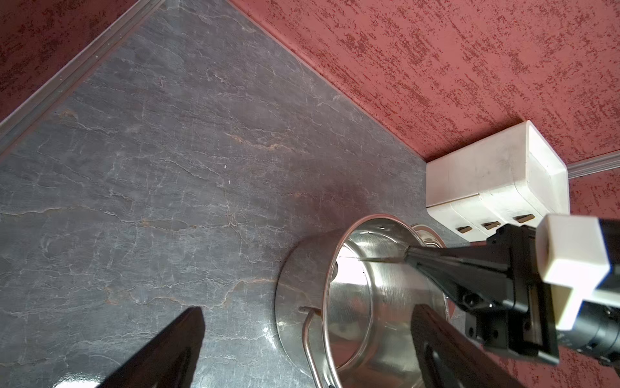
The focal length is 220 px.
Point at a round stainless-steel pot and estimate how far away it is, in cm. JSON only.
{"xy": [349, 291], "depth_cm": 47.8}
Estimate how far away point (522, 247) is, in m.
0.188
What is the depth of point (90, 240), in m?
0.291
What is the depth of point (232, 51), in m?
0.488
